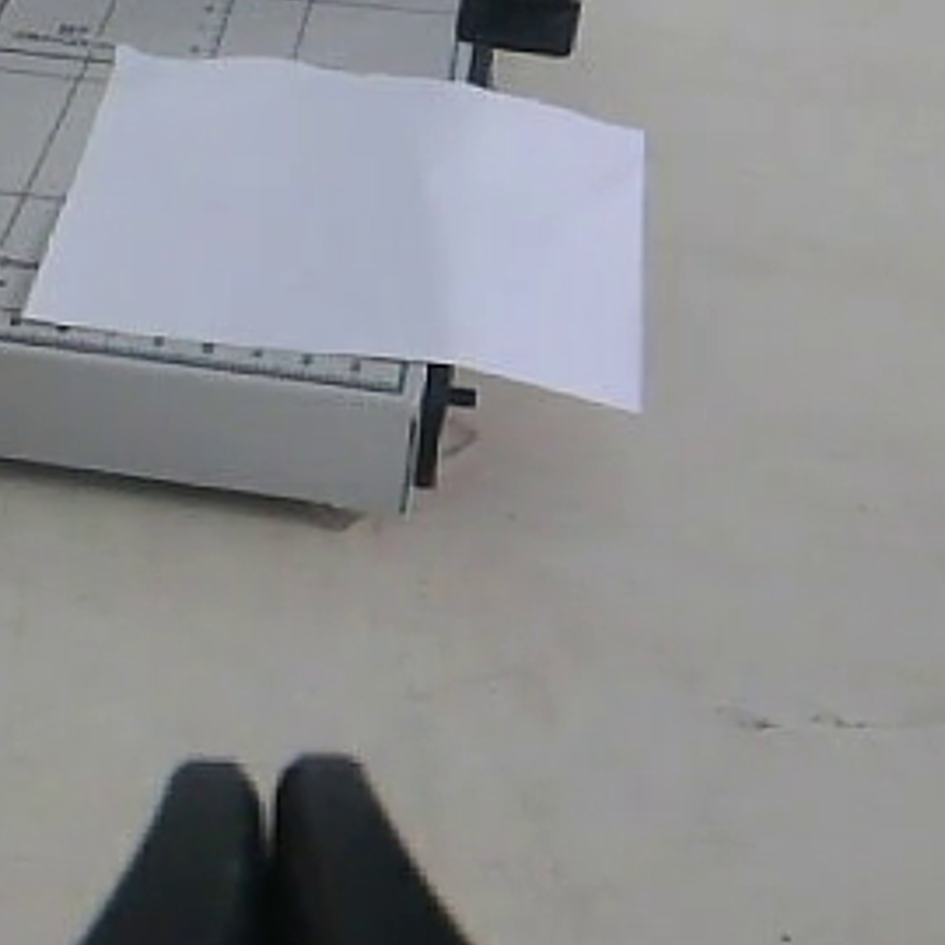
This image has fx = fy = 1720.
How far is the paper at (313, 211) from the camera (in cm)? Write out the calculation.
Real size ≈ 12.9 cm
Endpoints: (74, 175), (641, 261)
Size in pixels = √((641 - 74)² + (261 - 175)²) = 573 px
Depth = focal length · real size / size in pixels = 1720 · 12.9 / 573 = 38.7 cm
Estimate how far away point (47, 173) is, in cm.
39.3
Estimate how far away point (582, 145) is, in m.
0.414
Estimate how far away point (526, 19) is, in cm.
28.9
